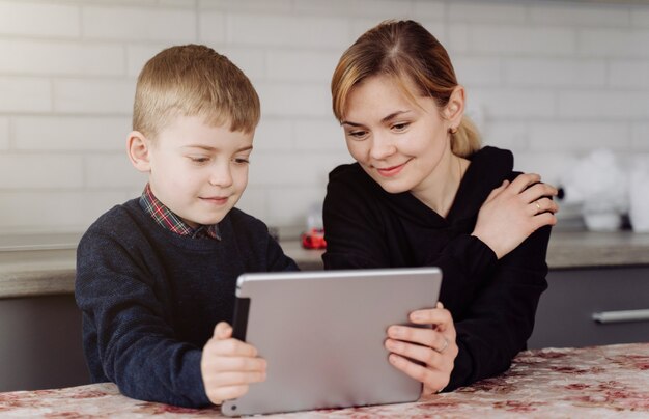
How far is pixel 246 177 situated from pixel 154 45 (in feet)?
3.72

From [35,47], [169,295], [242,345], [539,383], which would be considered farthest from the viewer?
[35,47]

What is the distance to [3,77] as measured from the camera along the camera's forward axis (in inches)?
89.0

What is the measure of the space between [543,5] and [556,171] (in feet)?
1.78

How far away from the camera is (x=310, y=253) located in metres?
2.11

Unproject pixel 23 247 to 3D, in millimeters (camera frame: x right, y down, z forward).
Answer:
(-790, 99, 2232)

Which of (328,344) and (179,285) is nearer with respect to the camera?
(328,344)

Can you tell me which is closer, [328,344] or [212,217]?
[328,344]

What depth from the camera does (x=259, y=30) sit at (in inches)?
97.2

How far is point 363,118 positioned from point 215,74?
0.26m

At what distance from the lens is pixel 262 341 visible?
0.95 metres

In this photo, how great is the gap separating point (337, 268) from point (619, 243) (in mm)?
1091

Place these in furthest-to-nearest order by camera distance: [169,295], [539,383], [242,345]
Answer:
[169,295], [539,383], [242,345]

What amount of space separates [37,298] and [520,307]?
1.06 meters

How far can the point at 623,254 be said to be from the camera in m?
2.27

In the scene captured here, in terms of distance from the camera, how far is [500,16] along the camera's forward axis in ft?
8.95

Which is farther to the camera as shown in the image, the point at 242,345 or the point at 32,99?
the point at 32,99

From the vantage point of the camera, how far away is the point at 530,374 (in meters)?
1.20

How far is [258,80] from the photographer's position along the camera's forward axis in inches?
97.7

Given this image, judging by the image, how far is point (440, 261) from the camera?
1463mm

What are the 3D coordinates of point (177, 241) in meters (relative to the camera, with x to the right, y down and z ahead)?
(-0.23, 0.05, 1.36)

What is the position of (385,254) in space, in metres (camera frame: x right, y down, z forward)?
(0.11, 0.08, 1.59)

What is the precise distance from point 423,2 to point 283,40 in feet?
1.53
